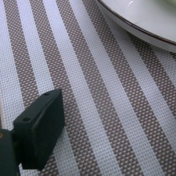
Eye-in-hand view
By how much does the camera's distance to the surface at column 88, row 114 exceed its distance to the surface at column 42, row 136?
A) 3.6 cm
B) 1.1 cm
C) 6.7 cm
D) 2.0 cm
A)
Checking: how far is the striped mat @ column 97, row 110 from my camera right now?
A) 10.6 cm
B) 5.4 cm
A)
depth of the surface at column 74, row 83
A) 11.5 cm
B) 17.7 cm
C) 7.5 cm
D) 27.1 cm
A)
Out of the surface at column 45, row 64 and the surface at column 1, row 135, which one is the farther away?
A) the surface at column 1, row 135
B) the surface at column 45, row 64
B)
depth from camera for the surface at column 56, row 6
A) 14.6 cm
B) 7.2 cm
A)
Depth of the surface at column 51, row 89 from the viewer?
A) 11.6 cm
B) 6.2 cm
A)
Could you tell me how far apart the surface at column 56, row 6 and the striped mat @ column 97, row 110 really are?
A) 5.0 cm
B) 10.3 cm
B)
